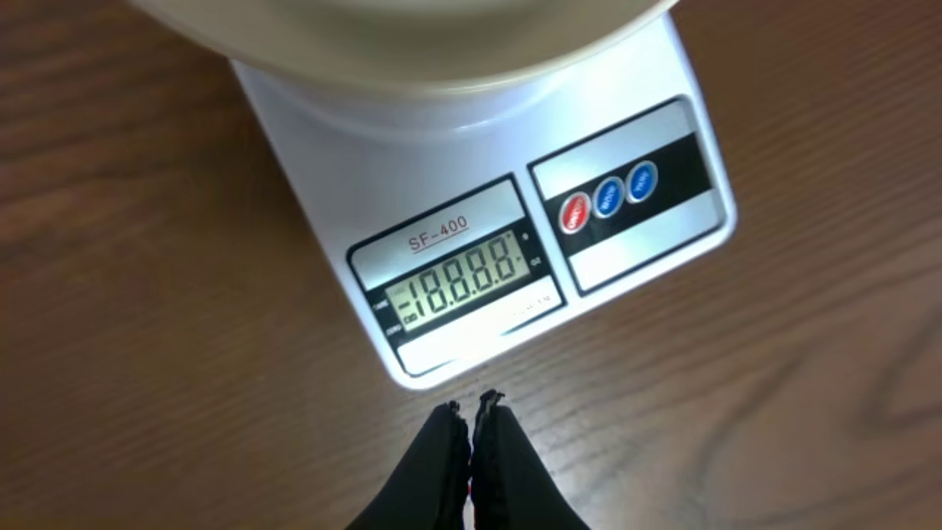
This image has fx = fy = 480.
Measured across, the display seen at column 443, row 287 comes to 0.7 in.
